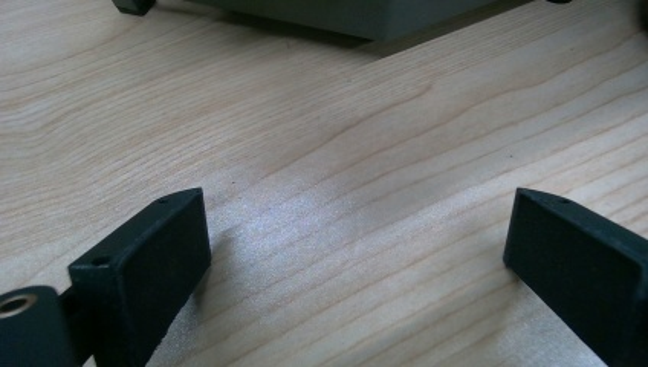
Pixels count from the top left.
Q1. Which object, point (329,289) or point (503,81), has more distance to the camera? Reply in plain English.
A1. Of point (329,289) and point (503,81), the one sitting further away is point (503,81).

Q2. What's the range from the camera to point (84,63)? Reply in plain English.
A2. Point (84,63) sits 200 millimeters from the camera.

Q3. how far is it point (204,236) to point (84,63)
Reply in plain English.
A3. In the real scene, point (204,236) and point (84,63) are separated by 175 millimeters, point to point.

